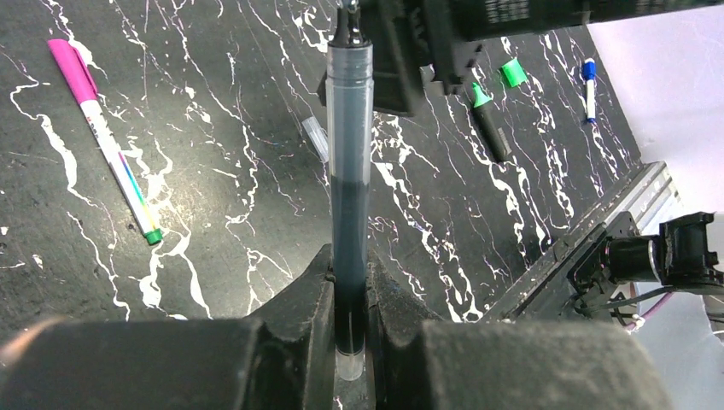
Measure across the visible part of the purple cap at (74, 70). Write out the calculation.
Physical span ≈ 4.3 cm
Opposite edges: (58, 39), (89, 99)
Span in the image = √((89 − 58)² + (99 − 39)²) = 68 px
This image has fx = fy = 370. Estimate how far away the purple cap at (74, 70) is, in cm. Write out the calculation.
Distance = focal length × physical span ÷ span in the image = 370 × 4.3 ÷ 68 = 23.4 cm
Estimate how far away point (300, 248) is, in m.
0.300
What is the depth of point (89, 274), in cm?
22.7
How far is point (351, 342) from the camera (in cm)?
11.1
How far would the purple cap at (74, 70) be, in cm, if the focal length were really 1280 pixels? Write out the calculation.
Distance = focal length × physical span ÷ span in the image = 1280 × 4.3 ÷ 68 = 80.9 cm
